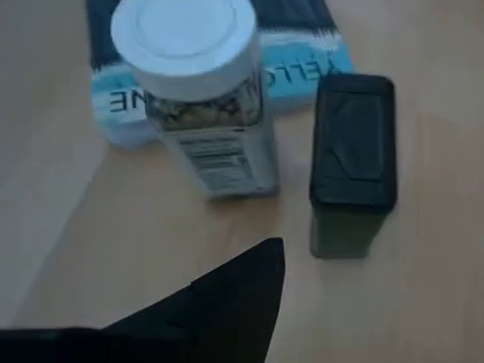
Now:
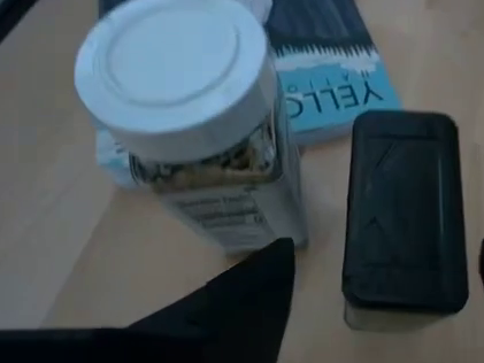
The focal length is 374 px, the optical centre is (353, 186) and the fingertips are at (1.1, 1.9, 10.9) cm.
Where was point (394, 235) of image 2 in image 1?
[345, 160]
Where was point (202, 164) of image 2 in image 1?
[204, 108]
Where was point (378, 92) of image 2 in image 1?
[339, 67]
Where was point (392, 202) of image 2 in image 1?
[345, 138]
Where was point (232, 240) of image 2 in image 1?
[219, 184]
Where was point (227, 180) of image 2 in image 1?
[221, 122]
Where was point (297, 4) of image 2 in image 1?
out of view
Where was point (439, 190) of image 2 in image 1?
[379, 130]
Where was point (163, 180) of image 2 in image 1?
[173, 119]
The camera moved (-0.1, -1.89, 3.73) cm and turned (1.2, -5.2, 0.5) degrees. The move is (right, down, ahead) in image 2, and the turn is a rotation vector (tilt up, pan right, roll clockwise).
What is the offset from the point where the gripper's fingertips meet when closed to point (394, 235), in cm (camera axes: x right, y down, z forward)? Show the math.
Same point in image 1: (345, 160)
Lens distortion: small
Corrected for the turn = (345, 160) rotated by (-1.2, 5.2, -0.5) degrees = (379, 168)
Shift in y = 168 - 235 = -67 px
Pixels from centre = 168 - 186 = -18 px
Depth = (focal length * move down - pixels from centre * move ahead) / shift = (374 * (-1.89) - (-18) * 3.73) / (-67) = (-706.86 - (-67.14)) / (-67) = -639.72 / (-67) = 9.5 cm
Right of the camera = (x - centre x) * depth / focal length = (394 - 353) * 9.5 / 374 = 1.0 cm
Down from the camera = (y - centre y) * depth / focal length = (235 - 186) * 9.5 / 374 = 1.2 cm
From the fingertips = (right, down, depth) - fingertips = (1.0, 1.2, 9.5) - (1.1, 1.9, 10.9) = (-0.1, -0.7, -1.4) cm
Would closing now pinch that exact spot? maybe
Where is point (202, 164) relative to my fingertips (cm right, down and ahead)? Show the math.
Same point in image 1: (204, 108)
Lens distortion: small
Corrected for the turn = (204, 108) rotated by (-1.2, 5.2, -0.5) degrees = (242, 120)
Shift in y = 120 - 164 = -44 px
Pixels from centre = 120 - 186 = -66 px
Depth = (focal length * move down - pixels from centre * move ahead) / shift = (374 * (-1.89) - (-66) * 3.73) / (-44) = (-706.86 - (-246.18)) / (-44) = -460.68 / (-44) = 10.5 cm
Right of the camera = (x - centre x) * depth / focal length = (202 - 353) * 10.5 / 374 = -4.2 cm
Down from the camera = (y - centre y) * depth / focal length = (164 - 186) * 10.5 / 374 = -0.6 cm
From the fingertips = (right, down, depth) - fingertips = (-4.2, -0.6, 10.5) - (1.1, 1.9, 10.9) = (-5.3, -2.5, -0.4) cm
Would closing now pinch that exact spot? no
